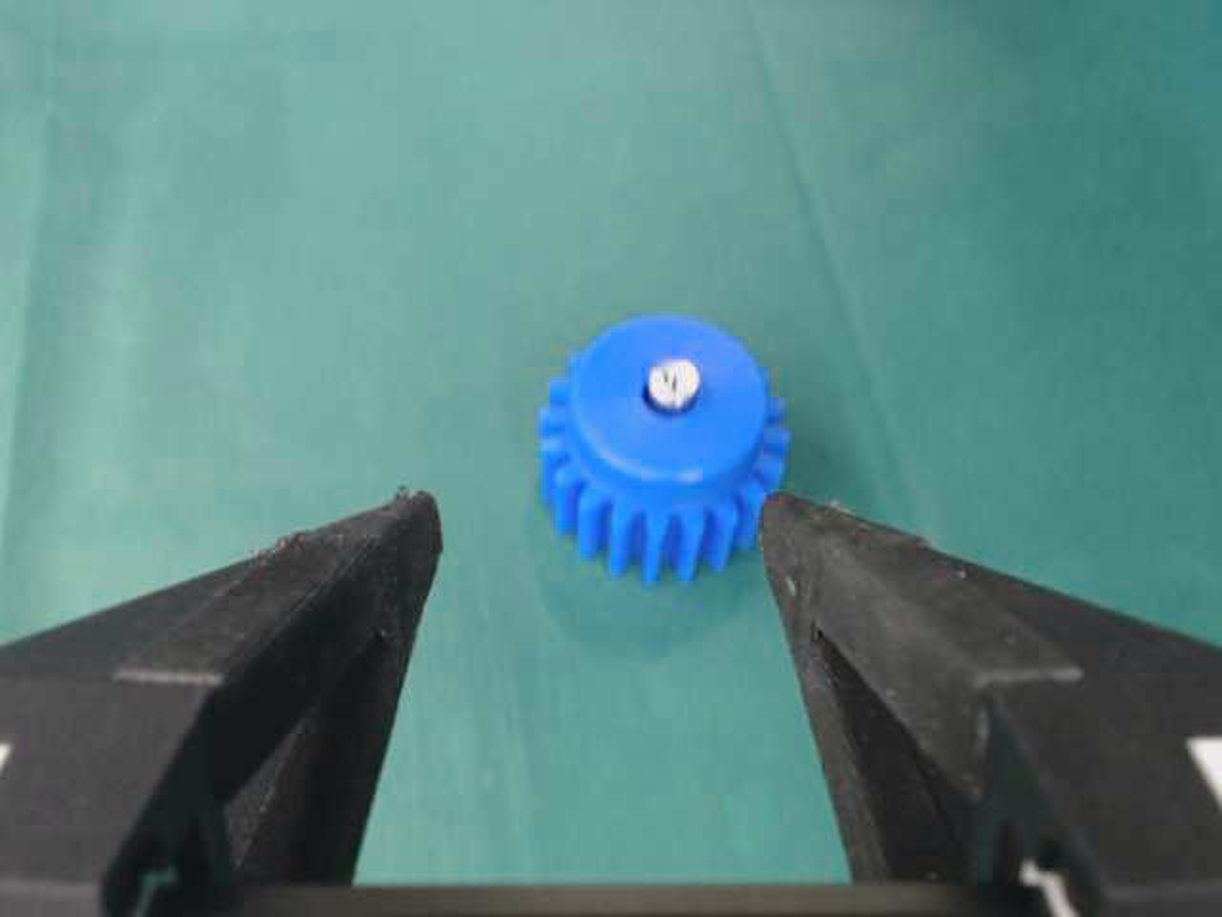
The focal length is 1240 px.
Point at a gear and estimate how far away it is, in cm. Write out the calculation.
Position in the image: (663, 440)
Endpoints: (658, 315), (671, 565)
Apparent size = √((671 - 658)² + (565 - 315)²) = 250 px
Actual size ≈ 6.5 cm
Depth = focal length × actual size / apparent size = 1240 × 6.5 / 250 = 32.2 cm
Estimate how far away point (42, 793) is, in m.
0.077
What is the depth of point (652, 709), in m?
0.311
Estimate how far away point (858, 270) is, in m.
0.385
